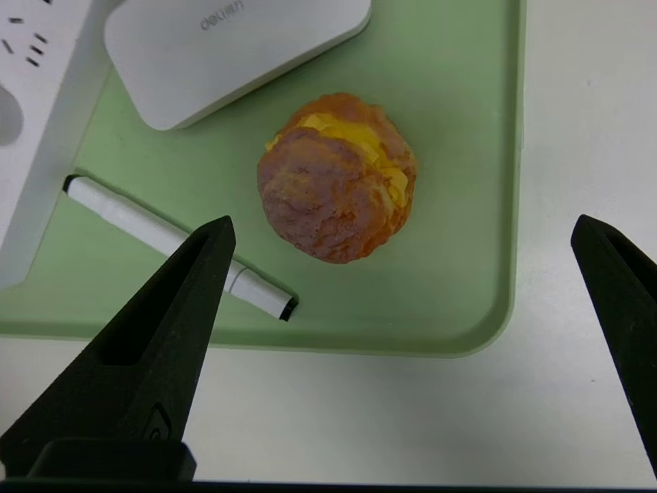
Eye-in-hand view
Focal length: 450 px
Down or up: in the picture, where is the green tray at (416, 302) compared with the browned cream-filled pastry?
a. up
b. down
=> b.
Would the robot find the browned cream-filled pastry too wide for its fingers, which open to 3cm?
a. No
b. Yes
=> b.
